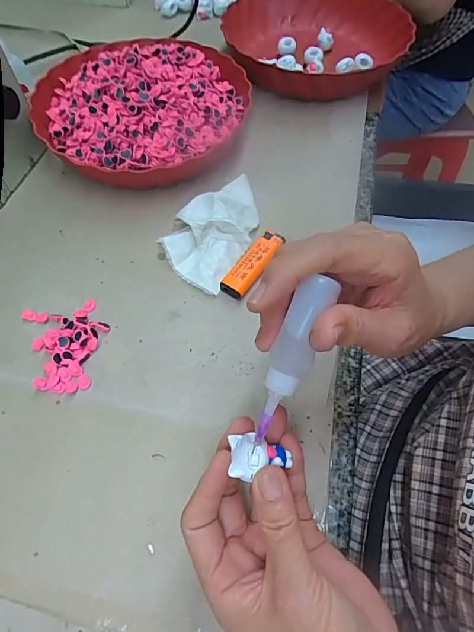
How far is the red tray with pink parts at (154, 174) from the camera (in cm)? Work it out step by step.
Edges: (29, 110), (249, 110)
Real size ≈ 25.3 cm
Size in pixels = 249 - 29 = 220 px
Focal length ≈ 380 px
Distance = focal length × real size / size in pixels = 380 × 25.3 / 220 = 43.7 cm
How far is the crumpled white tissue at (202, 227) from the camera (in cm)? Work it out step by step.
Edges: (246, 176), (180, 277)
Real size ≈ 11.9 cm
Size in pixels = √((246 - 180)² + (277 - 176)²) = 121 px
Distance = focal length × real size / size in pixels = 380 × 11.9 / 121 = 37.4 cm
